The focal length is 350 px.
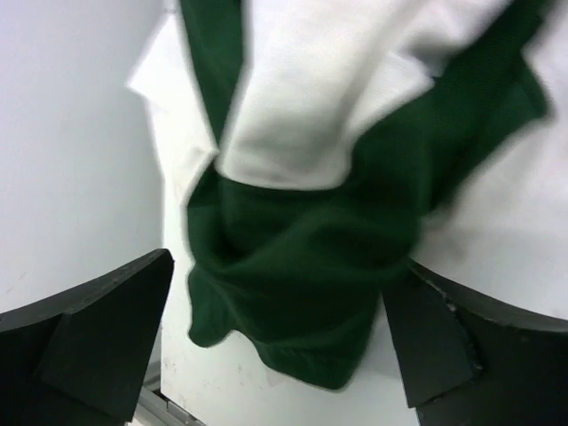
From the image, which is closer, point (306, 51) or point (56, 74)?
point (306, 51)

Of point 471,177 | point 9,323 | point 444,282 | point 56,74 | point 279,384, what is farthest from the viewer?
point 56,74

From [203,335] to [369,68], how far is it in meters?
0.185

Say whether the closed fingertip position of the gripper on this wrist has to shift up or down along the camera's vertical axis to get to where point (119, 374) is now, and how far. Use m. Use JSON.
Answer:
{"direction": "down", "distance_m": 0.032}

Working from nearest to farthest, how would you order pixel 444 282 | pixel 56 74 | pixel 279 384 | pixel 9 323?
pixel 9 323 → pixel 444 282 → pixel 279 384 → pixel 56 74

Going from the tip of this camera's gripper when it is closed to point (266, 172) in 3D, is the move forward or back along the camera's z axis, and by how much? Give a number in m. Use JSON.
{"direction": "back", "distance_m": 0.028}

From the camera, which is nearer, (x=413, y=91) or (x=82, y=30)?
(x=413, y=91)

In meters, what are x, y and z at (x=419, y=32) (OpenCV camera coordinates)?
(0.041, -0.057, 0.105)

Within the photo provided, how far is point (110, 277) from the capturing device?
0.357ft

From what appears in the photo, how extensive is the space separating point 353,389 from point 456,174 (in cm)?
12.8

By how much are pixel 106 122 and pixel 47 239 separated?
0.126 meters

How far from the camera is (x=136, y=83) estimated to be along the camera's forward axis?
10.63 inches

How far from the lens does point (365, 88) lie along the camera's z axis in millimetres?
106

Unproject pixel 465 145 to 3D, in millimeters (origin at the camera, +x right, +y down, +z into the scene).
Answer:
(66, -27, 127)

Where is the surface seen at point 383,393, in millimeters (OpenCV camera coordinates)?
(51, 92, 179)

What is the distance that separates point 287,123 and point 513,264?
109mm

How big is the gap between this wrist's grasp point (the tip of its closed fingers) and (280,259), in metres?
0.036

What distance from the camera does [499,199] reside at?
0.467 ft

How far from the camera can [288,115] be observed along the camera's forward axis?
0.364ft

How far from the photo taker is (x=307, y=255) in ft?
0.364

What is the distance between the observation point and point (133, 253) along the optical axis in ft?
1.275

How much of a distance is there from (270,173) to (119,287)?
0.199ft

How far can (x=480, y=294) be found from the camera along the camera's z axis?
9.3cm

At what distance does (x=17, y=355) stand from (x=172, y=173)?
21.7cm

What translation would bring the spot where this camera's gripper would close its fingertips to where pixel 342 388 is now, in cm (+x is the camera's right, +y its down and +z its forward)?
(3.6, 7.4, 3.4)

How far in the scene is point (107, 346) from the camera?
0.098 metres
